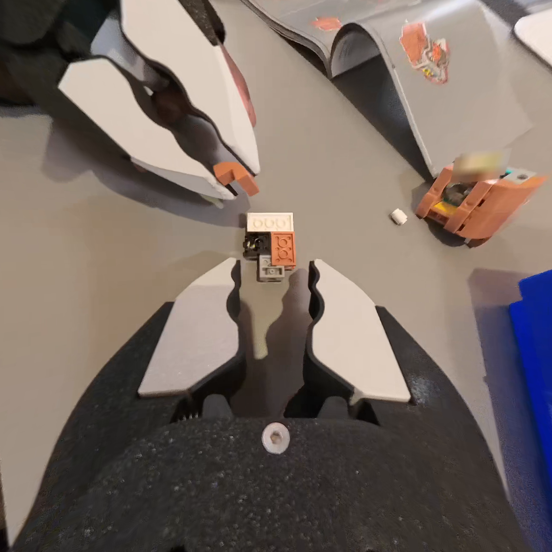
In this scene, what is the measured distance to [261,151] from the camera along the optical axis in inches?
7.81

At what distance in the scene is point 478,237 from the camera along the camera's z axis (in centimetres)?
15.9

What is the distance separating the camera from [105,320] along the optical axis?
149mm

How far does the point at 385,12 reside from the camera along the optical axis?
19.4cm

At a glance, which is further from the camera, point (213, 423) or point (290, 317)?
point (290, 317)

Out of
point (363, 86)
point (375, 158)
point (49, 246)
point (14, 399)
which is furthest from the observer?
point (363, 86)

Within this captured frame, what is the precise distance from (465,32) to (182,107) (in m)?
0.252

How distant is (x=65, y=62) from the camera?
0.348 feet

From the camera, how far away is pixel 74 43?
10.5 centimetres

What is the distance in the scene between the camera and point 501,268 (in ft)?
0.571

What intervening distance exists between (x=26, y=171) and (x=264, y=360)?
234 mm

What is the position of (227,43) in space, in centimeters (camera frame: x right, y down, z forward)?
(-5.0, -24.0, 23.9)

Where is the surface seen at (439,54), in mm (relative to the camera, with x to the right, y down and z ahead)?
(136, -184, 192)

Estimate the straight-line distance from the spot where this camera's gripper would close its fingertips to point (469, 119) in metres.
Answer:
0.220

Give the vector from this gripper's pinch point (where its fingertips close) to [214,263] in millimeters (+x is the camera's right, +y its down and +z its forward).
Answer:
(-44, 0, 21)

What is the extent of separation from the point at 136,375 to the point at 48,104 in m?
0.139

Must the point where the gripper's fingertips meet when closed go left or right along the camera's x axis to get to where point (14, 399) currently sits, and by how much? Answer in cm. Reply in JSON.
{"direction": "left", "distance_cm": 15.0}

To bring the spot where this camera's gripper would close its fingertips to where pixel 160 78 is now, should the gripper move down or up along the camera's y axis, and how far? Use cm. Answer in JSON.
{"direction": "up", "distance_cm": 11.4}

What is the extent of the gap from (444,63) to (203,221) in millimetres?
240

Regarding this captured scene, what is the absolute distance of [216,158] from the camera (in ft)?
0.634

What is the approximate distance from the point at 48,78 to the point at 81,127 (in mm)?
22

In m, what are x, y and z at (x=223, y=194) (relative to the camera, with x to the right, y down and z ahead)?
(-0.030, -0.046, 0.131)

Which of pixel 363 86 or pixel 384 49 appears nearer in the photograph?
pixel 384 49

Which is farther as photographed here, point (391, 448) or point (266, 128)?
point (266, 128)

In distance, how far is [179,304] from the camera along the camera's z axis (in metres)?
0.092

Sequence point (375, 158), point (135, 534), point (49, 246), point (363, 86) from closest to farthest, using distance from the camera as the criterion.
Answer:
1. point (135, 534)
2. point (49, 246)
3. point (375, 158)
4. point (363, 86)
